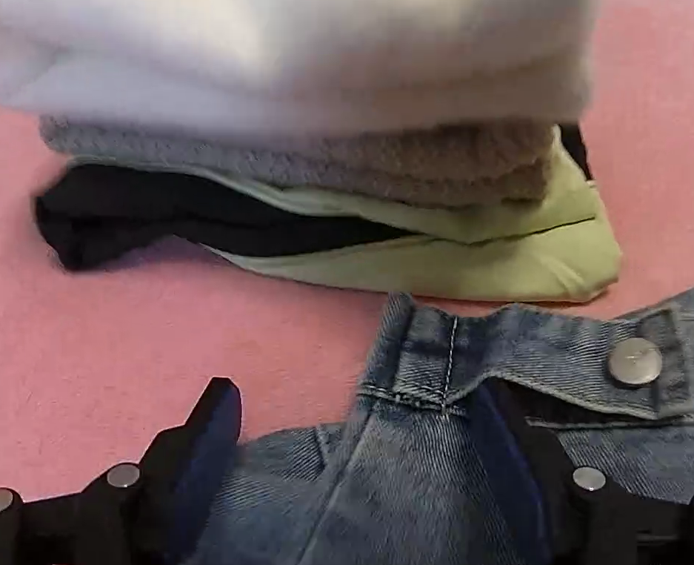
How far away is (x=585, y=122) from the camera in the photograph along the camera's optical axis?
0.764ft

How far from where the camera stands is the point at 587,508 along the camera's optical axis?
66 mm

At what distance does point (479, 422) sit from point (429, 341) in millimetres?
34

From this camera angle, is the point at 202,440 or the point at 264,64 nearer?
the point at 202,440

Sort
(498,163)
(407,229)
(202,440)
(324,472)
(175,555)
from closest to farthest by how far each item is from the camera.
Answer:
(175,555) → (202,440) → (324,472) → (498,163) → (407,229)

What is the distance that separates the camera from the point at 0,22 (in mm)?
118

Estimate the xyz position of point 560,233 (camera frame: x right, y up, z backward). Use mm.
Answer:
(86, 19, -169)

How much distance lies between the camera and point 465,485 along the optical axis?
0.365 ft

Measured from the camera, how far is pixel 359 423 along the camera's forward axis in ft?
0.41

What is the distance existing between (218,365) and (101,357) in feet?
0.18

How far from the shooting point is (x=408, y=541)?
0.337 ft

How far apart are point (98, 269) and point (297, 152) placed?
0.378 ft

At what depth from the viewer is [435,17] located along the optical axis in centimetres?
9.7

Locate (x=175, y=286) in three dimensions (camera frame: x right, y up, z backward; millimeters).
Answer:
(-73, -2, -187)

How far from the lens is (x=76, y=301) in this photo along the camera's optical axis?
185mm

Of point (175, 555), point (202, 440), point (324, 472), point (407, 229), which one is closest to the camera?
point (175, 555)

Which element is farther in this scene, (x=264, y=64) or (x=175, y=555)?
(x=264, y=64)

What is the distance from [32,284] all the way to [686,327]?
0.28 meters

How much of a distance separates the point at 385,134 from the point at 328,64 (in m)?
0.04

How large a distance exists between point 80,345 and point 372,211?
0.14m

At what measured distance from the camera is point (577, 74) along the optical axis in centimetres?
11.1

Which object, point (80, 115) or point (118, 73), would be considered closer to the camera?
point (118, 73)

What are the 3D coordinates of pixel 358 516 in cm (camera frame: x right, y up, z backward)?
(0.3, -6.2, -10.9)
